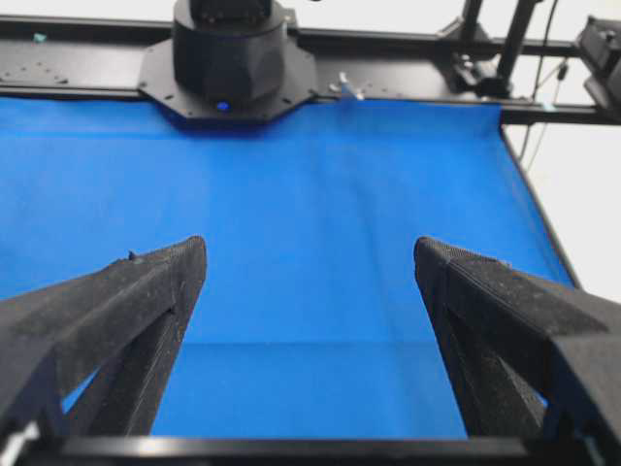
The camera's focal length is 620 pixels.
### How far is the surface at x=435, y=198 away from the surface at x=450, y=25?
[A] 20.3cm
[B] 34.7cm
B

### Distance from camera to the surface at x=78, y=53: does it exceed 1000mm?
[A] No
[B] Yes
A

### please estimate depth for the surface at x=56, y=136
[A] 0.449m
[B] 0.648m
B

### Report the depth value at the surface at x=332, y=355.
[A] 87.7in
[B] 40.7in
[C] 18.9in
C

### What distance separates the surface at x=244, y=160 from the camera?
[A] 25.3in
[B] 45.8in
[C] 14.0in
A

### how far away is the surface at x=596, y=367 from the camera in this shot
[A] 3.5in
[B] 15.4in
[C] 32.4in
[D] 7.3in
A

